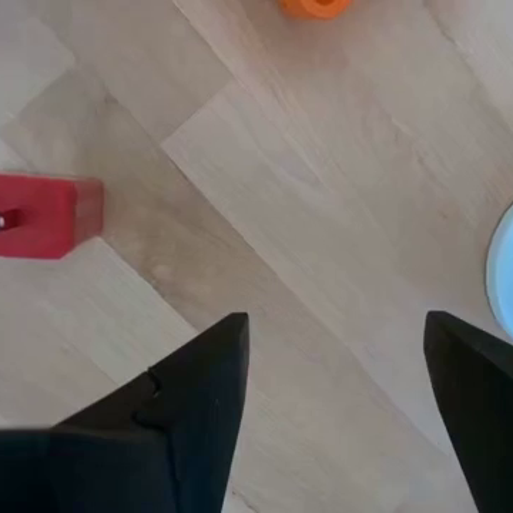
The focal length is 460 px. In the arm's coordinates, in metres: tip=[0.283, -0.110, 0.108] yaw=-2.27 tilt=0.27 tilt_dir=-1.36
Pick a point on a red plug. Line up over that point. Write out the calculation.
Red plug: at (9, 214)
Where the gripper would land: (278, 255)
Error right in the picture ≈ -0.095 m
Error up in the picture ≈ 0.025 m
Picture right, in the arm's axes = (cos(yaw), sin(yaw)) = (cos(-2.27), sin(-2.27)) = (-0.644, -0.765)
Picture up, in the arm's axes = (-sin(yaw), cos(yaw)) = (0.765, -0.644)
Move = error right * picture right + error up * picture up = -0.095 * (-0.644, -0.765) + 0.025 * (0.765, -0.644) = (0.080, 0.057) m
Goal = tip + move = (0.283, -0.110) + (0.080, 0.057) = (0.363, -0.053) m
Distance to move = sqrt(0.080^2 + 0.057^2) = 0.098 m
Already lined up (within 0.02 m)? 0.098 >= 0.02, so no
